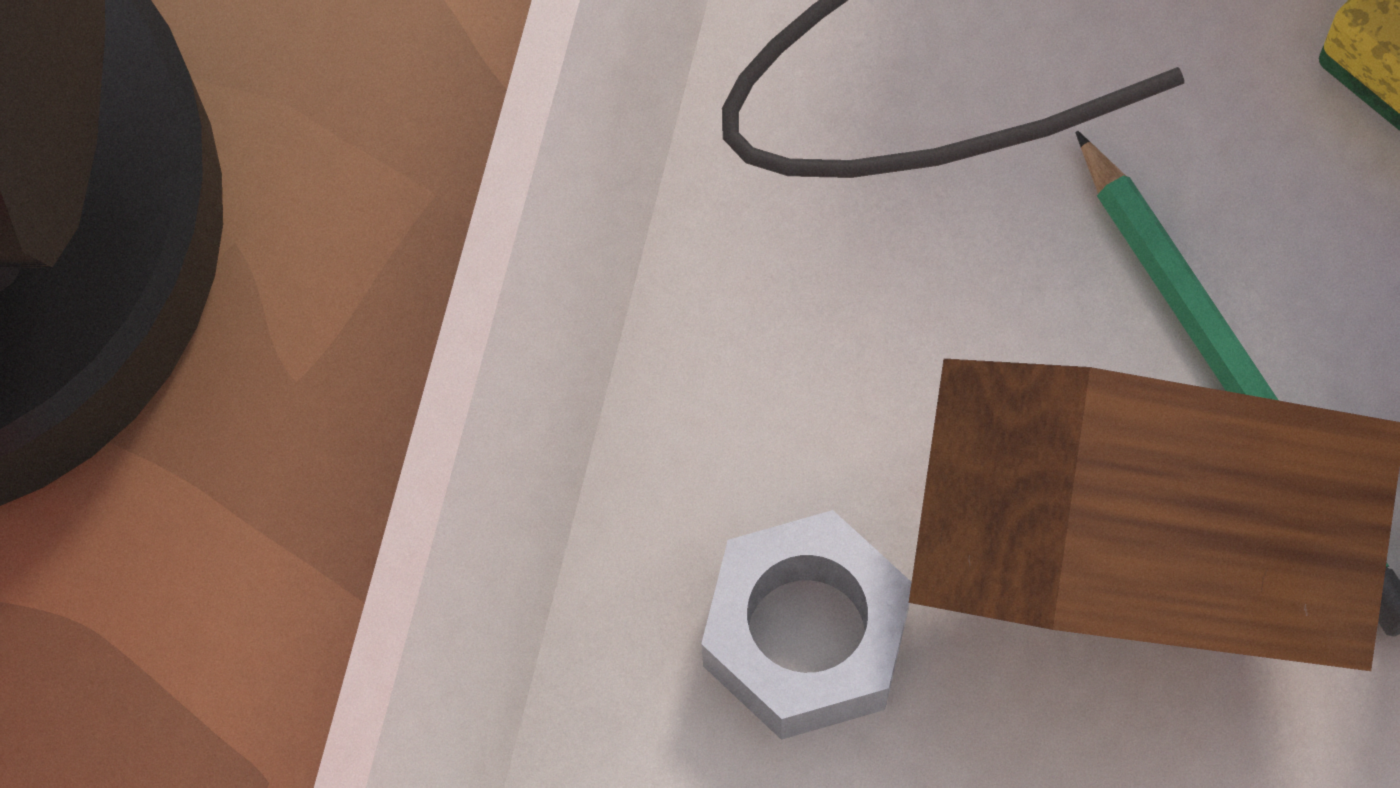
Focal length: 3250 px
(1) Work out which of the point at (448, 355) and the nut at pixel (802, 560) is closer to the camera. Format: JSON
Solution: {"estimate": "point at (448, 355)"}
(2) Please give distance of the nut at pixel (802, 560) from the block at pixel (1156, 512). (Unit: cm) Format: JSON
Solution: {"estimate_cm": 8.8}
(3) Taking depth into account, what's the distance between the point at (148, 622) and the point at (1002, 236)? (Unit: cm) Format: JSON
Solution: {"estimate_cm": 19.9}
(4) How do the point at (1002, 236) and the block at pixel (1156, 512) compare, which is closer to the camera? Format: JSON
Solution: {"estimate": "block at pixel (1156, 512)"}
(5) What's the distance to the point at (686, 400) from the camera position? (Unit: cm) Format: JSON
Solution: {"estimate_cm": 68.8}
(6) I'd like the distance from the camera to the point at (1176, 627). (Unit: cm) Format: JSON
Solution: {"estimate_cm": 60.3}
